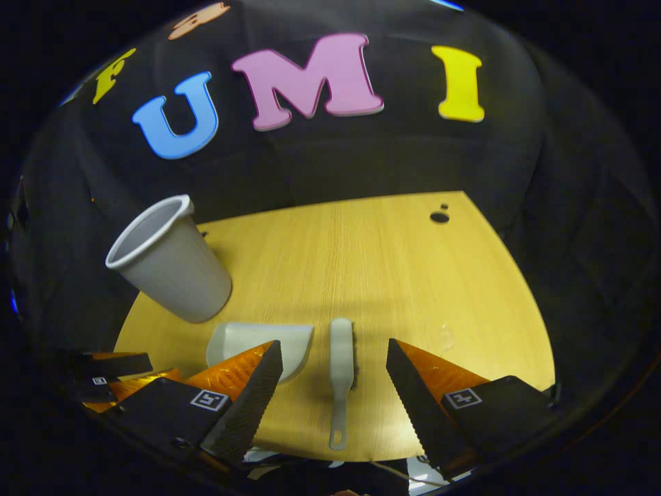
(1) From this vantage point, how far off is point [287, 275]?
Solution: 0.487 metres
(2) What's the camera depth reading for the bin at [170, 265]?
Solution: 0.286 metres
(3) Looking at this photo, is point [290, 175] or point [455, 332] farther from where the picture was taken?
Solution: Point [290, 175]
